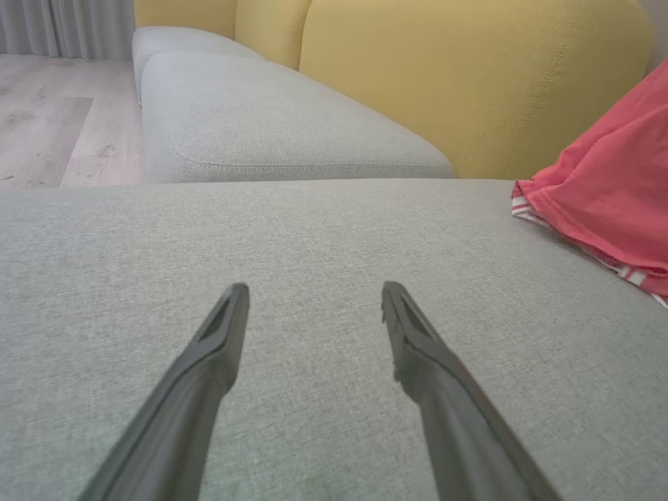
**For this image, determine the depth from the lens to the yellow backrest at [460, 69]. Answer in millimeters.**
725 millimeters.

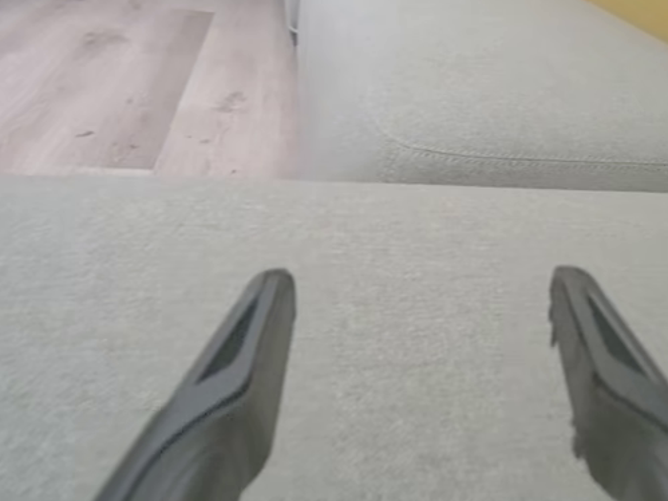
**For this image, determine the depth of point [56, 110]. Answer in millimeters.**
1406 millimeters.

